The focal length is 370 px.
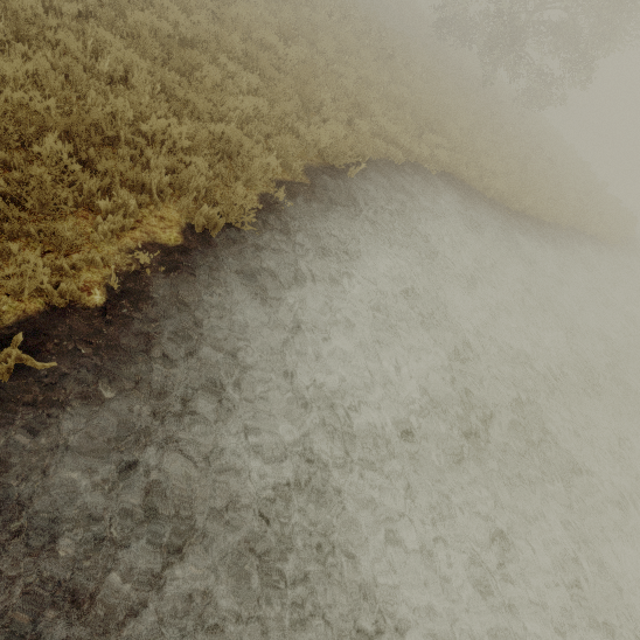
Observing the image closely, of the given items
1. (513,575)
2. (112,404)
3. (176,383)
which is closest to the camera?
(112,404)

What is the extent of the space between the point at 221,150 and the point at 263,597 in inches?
252

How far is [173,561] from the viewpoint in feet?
11.1

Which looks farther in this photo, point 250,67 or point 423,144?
point 423,144

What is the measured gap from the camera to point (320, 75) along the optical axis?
1080cm

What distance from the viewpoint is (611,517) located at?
673 cm

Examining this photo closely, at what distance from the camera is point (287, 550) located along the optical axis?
3881 mm

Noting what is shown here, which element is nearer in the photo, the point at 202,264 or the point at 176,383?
the point at 176,383

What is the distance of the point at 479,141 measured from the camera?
15.4m

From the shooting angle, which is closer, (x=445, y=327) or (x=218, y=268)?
(x=218, y=268)

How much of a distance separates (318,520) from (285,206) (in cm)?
515

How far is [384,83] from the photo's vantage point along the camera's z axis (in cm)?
1314

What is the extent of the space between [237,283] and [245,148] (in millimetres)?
2534

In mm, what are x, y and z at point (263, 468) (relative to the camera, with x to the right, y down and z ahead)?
(-618, 1619, 4197)

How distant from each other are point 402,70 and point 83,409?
17240 millimetres

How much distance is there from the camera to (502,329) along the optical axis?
856 centimetres

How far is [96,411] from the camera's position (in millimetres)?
3639

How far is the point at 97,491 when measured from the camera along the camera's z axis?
3.36 m

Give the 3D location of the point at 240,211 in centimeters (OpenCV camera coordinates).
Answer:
(-121, -165, 559)

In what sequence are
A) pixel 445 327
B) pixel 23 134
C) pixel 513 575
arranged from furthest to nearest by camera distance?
pixel 445 327, pixel 513 575, pixel 23 134

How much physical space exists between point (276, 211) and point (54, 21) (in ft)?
14.9

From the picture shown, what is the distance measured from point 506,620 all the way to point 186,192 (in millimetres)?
7066
